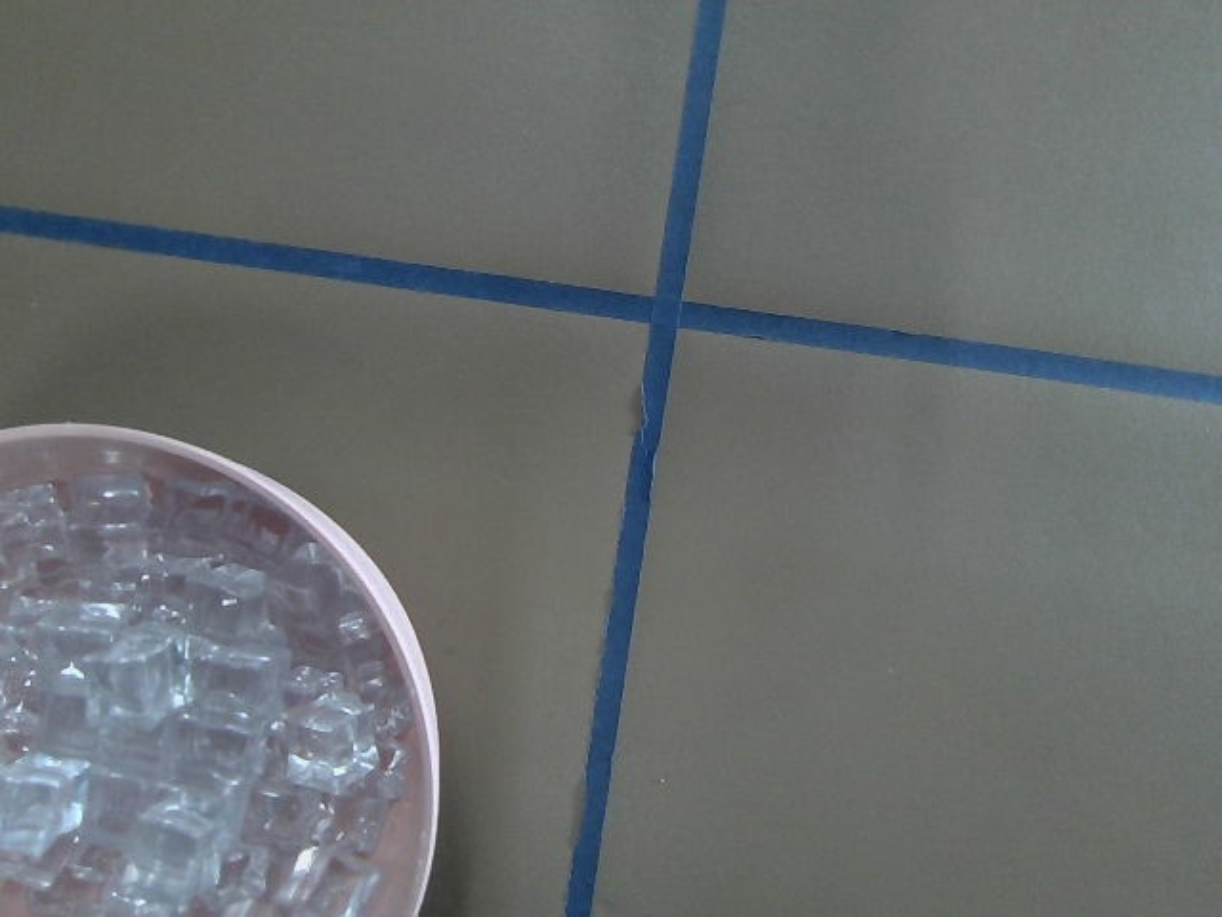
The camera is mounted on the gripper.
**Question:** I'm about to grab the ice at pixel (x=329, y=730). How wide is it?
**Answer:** 1.1 in

